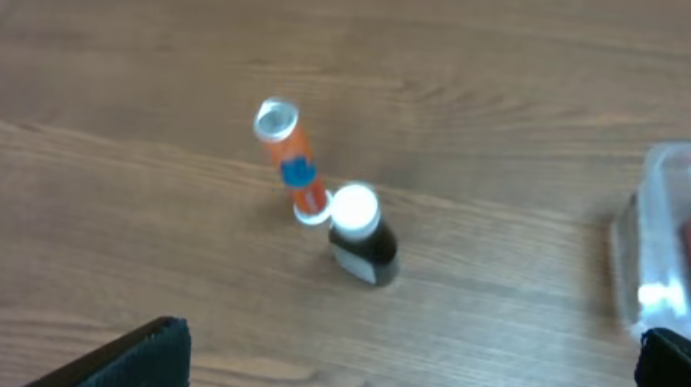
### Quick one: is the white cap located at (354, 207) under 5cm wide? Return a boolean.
True

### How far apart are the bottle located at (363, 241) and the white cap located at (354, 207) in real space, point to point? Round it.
Around 3cm.

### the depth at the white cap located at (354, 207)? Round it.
Around 30cm.

